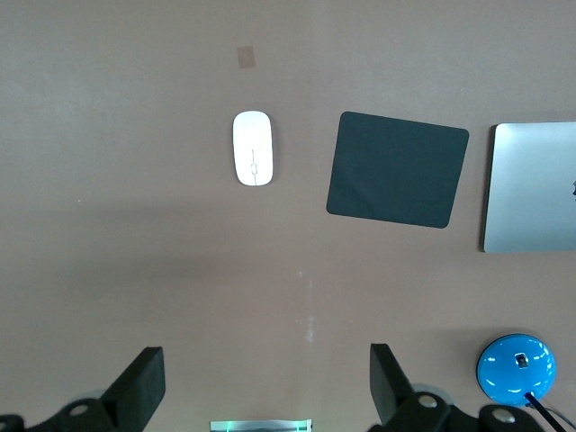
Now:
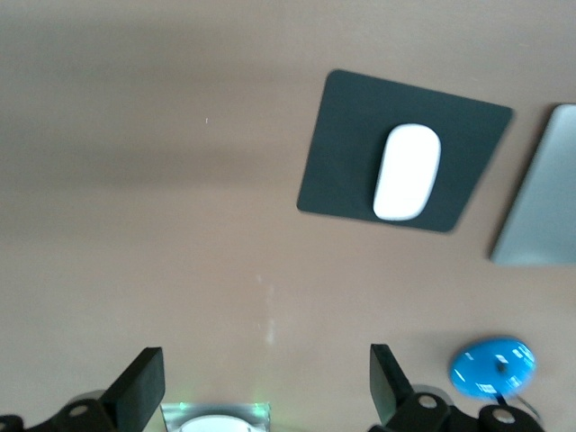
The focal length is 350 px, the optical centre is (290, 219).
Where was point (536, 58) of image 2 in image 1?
[474, 98]
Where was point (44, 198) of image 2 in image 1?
[151, 209]
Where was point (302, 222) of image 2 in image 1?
[332, 224]
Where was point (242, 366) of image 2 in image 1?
[287, 371]
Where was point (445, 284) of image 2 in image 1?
[452, 277]
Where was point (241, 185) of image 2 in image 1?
[287, 194]
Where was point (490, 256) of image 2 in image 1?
[482, 247]
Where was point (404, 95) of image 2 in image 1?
[392, 126]
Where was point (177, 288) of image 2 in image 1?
[236, 285]
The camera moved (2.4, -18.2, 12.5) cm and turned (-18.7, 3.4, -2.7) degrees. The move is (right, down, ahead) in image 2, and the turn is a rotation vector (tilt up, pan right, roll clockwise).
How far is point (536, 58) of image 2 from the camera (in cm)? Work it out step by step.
Match in image 1: (474, 98)
Lens distortion: small
Without the rotation = (474, 98) rotated by (18.7, -3.4, 2.7) degrees = (488, -34)
Shift in y = -34 - 58 = -92 px
Pixels from centre = -34 - 219 = -253 px
Depth = (focal length * move down - pixels from centre * move ahead) / shift = (350 * (-18.2) - (-253) * 12.5) / (-92) = (-6370 - (-3162.5)) / (-92) = -3207.5 / (-92) = 34.9 cm
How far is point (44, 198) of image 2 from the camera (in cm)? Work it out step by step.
Match in image 1: (151, 209)
Lens distortion: small
Without the rotation = (151, 209) rotated by (18.7, -3.4, 2.7) degrees = (119, 79)
Shift in y = 79 - 198 = -119 px
Pixels from centre = 79 - 219 = -140 px
Depth = (focal length * move down - pixels from centre * move ahead) / shift = (350 * (-18.2) - (-140) * 12.5) / (-119) = (-6370 - (-1750)) / (-119) = -4620 / (-119) = 38.8 cm
